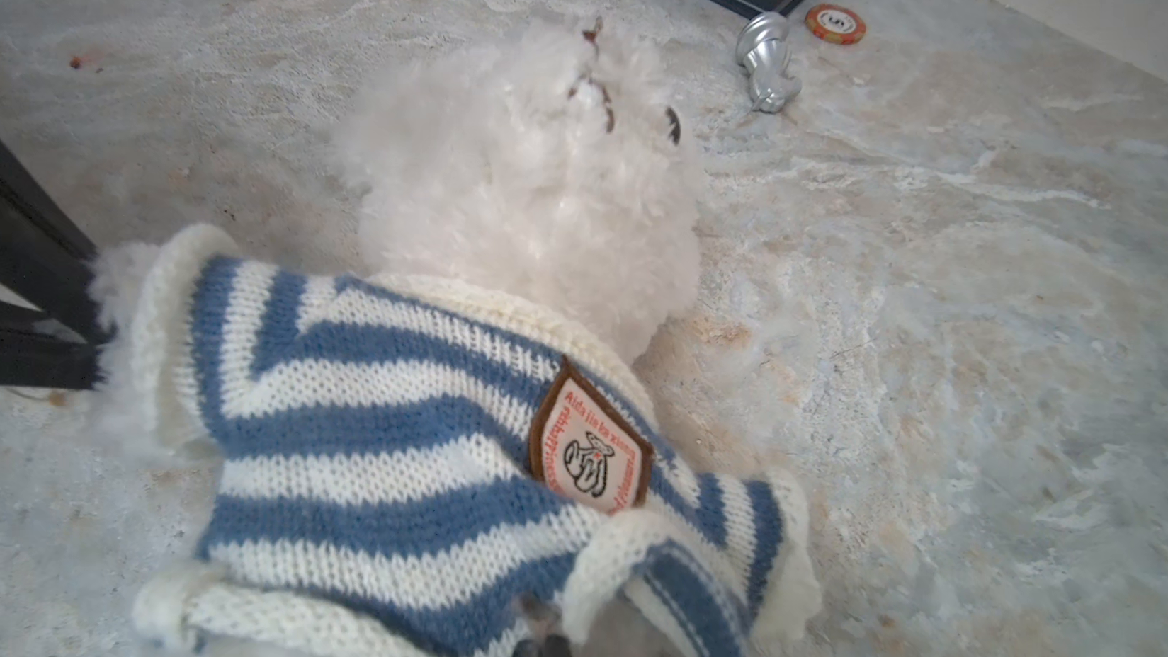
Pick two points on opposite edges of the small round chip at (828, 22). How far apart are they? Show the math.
Actual size: about 4.0 cm
Endpoints: (806, 15), (864, 34)
Apparent size = sqrt((864 - 806)^2 + (34 - 15)^2) = 61 px
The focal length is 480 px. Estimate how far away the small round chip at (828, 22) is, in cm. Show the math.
Distance from the camera = focal length * actual size / apparent size = 480 * 4.0 / 61 = 31.5 cm
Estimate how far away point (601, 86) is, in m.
0.13
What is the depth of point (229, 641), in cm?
8.9
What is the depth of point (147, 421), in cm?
10.4
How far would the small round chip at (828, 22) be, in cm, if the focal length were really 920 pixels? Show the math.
Distance from the camera = focal length * actual size / apparent size = 920 * 4.0 / 61 = 60.3 cm
